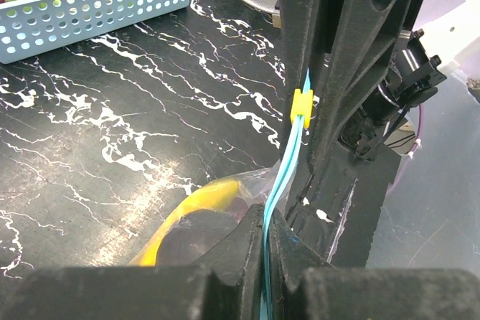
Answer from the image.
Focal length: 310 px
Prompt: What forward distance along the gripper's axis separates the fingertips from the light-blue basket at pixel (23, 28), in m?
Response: 0.251 m forward.

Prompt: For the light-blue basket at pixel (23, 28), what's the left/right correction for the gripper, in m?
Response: 0.264 m to the left.

